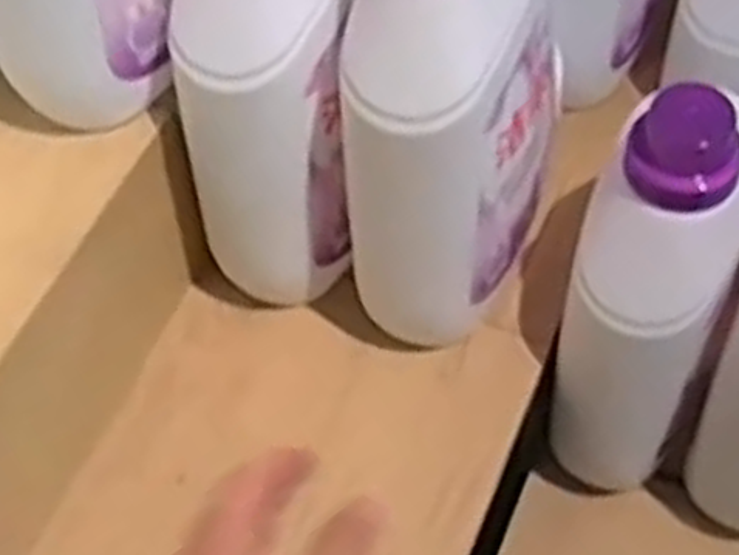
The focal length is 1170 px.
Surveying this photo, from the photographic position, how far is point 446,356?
797 mm

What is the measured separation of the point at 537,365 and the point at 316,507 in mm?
175

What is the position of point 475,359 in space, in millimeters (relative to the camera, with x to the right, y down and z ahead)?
(72, 55, 793)

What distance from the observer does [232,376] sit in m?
0.80

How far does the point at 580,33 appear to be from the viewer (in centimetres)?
82.6

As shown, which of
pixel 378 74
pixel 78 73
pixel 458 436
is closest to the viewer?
pixel 378 74

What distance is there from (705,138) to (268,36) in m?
0.25

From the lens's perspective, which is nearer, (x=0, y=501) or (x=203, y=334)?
(x=0, y=501)

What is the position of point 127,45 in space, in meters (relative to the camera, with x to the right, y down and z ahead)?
(-0.143, -0.137, 0.693)

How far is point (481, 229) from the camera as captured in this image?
2.353ft

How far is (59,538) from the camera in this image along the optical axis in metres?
0.75

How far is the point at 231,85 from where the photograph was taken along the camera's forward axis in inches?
25.85

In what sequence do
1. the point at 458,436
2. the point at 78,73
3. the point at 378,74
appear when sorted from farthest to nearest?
1. the point at 458,436
2. the point at 78,73
3. the point at 378,74

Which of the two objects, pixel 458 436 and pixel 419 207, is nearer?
pixel 419 207

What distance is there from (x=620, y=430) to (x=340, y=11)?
1.182 ft

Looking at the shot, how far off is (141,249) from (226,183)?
0.11m

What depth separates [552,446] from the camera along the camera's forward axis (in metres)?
0.86

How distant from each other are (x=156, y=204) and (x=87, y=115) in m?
0.12

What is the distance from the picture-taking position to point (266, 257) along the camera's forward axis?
78.3 cm

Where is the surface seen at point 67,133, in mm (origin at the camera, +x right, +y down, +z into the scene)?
(-186, -89, 727)

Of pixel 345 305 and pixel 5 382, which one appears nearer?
pixel 5 382

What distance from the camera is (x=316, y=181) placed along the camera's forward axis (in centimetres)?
73.8
